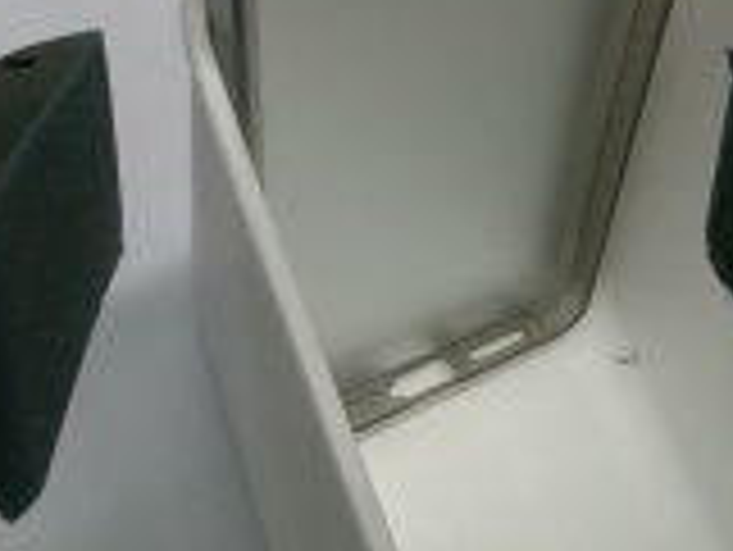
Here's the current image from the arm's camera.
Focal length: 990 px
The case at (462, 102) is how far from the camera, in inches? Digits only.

6.4

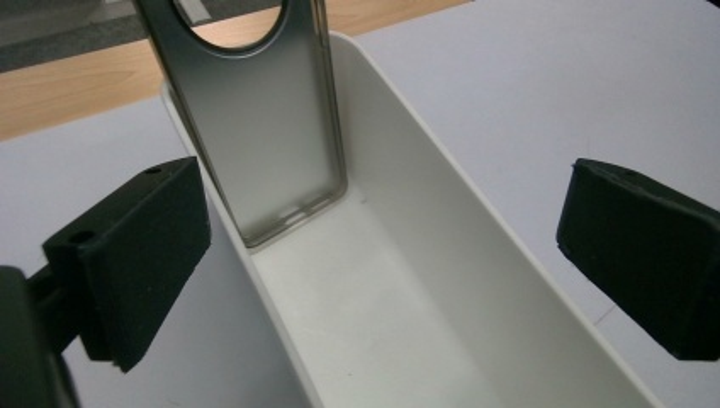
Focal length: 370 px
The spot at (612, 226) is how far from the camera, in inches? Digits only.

3.0

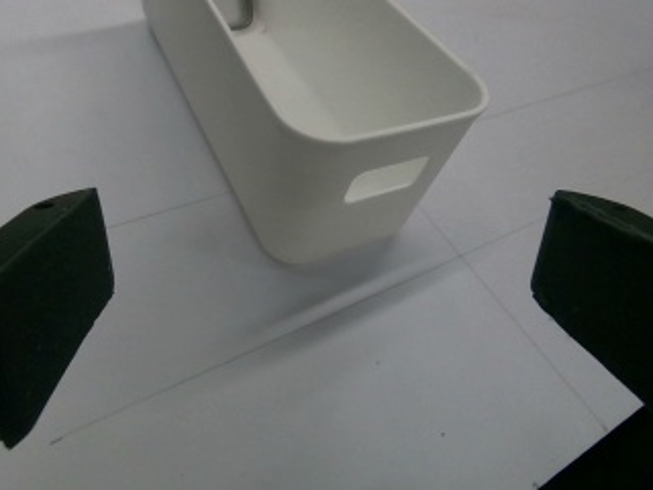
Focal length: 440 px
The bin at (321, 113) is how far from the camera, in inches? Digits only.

12.1

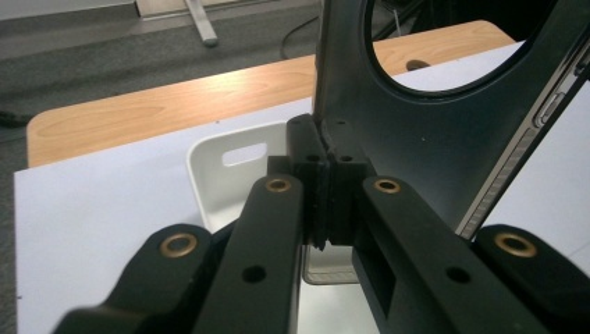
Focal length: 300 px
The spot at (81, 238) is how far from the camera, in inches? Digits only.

10.5

